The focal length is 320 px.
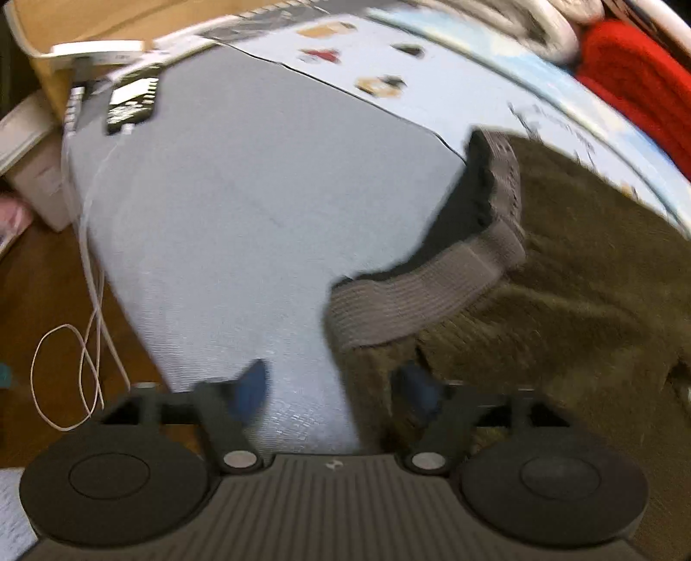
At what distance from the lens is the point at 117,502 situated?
0.125 ft

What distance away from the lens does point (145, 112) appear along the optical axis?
1.098ft

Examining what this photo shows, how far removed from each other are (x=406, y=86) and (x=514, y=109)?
0.577ft

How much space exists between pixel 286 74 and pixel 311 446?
0.45m

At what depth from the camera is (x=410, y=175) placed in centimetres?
28.8

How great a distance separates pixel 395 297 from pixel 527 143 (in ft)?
0.89

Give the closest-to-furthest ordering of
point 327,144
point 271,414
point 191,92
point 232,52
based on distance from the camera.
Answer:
1. point 271,414
2. point 327,144
3. point 191,92
4. point 232,52

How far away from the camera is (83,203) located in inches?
10.61

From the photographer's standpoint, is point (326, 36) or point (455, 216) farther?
point (326, 36)

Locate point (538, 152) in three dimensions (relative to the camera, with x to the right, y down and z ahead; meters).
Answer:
(0.231, -0.156, 0.295)

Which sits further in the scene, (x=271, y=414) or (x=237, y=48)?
(x=237, y=48)

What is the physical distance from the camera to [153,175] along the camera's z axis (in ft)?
0.92

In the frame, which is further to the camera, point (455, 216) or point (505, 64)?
point (505, 64)

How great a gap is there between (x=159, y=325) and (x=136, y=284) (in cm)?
4.7

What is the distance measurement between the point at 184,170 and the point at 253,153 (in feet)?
0.24

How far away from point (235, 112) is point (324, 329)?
0.29m

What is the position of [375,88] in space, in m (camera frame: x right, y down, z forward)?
(0.049, -0.265, 0.368)

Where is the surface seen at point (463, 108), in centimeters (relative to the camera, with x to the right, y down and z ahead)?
(16.8, -24.1, 36.3)

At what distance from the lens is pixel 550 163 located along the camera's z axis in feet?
0.95

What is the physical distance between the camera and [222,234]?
0.814 ft

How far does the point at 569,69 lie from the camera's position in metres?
0.53

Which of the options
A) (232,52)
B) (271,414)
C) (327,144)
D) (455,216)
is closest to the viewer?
(271,414)

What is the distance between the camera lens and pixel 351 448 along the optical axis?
0.583 feet
